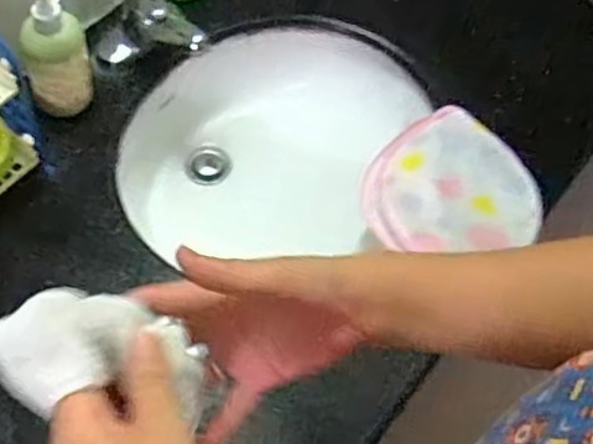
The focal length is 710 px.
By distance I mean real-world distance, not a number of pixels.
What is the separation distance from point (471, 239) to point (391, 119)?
30.4cm

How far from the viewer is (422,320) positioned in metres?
0.445

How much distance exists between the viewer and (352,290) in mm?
426

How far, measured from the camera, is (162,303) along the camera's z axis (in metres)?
0.433

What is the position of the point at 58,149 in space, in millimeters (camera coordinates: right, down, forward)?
(-290, -89, 821)

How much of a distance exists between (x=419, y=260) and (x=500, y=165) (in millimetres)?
415

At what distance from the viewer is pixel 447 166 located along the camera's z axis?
2.729 ft

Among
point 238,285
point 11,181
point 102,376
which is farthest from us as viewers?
point 11,181

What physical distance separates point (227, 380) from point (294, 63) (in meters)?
0.658

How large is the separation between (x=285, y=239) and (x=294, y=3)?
347 mm

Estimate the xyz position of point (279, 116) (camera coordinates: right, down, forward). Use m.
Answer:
(-0.032, -0.156, 1.056)

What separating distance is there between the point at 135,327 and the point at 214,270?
67 millimetres

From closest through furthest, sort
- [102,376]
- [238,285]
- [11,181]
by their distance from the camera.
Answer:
[102,376]
[238,285]
[11,181]

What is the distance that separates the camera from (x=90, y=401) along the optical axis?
1.025 ft

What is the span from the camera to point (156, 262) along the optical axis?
0.766 metres

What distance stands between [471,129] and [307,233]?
31.2 centimetres

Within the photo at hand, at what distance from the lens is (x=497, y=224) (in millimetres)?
816

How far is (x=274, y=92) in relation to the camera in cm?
104.0

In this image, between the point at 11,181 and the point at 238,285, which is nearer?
the point at 238,285

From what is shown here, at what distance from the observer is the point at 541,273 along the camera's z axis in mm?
459

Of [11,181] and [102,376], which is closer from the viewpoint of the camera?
[102,376]

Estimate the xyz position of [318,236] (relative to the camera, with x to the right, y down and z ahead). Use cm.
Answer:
(2.5, 2.1, 107.5)
